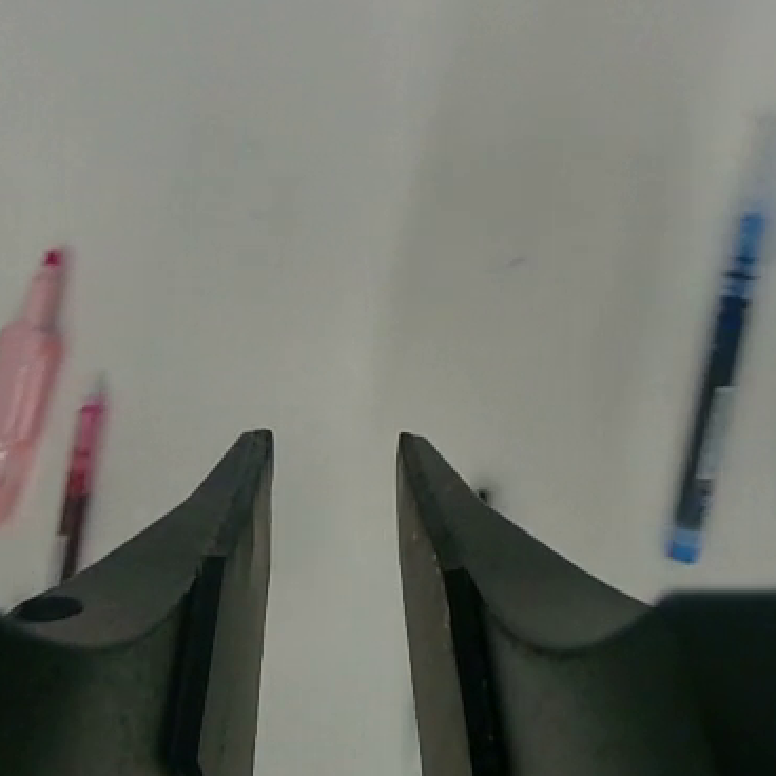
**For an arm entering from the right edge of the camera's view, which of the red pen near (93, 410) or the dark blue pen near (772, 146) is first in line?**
the dark blue pen

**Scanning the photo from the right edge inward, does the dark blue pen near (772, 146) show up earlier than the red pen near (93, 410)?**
yes

